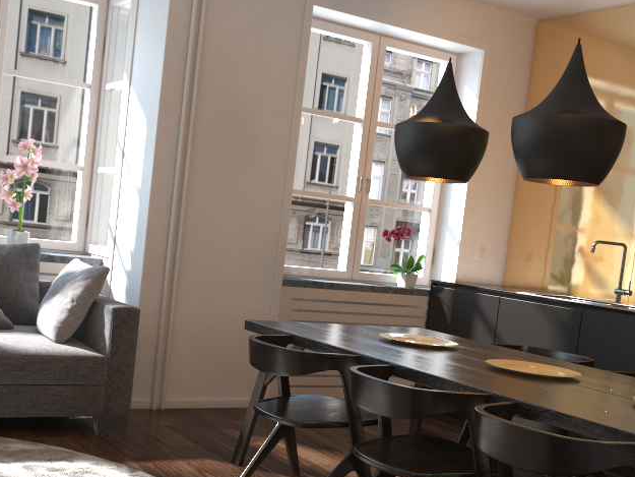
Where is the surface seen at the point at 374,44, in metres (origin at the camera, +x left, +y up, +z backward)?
(-0.37, 1.29, -6.15)

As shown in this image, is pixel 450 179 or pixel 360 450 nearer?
pixel 360 450

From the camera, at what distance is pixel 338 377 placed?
231 inches

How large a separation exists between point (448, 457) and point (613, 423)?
0.69 meters

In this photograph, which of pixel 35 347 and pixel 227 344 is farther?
pixel 227 344

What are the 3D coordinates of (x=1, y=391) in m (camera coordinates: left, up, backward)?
(1.47, -0.71, -4.06)

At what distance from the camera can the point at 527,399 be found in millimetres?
2847

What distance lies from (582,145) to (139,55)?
9.64ft

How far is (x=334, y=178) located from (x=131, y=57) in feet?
160

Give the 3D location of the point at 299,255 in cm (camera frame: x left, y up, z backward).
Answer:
(110, -104, -5335)

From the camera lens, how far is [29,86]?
53.1 metres

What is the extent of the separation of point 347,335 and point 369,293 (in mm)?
1919

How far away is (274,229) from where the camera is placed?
218 inches

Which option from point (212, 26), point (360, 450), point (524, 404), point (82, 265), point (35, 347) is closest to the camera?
point (524, 404)

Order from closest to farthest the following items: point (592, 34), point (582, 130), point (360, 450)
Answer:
1. point (360, 450)
2. point (582, 130)
3. point (592, 34)

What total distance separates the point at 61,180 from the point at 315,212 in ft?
50.5

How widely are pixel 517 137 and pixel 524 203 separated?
10.5 ft

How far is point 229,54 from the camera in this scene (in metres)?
5.27

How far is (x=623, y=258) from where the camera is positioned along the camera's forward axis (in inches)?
224

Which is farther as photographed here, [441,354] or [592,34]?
[592,34]

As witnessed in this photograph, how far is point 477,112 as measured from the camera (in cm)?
638

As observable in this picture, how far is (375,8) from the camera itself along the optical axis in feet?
19.2

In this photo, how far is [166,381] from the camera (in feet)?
16.9
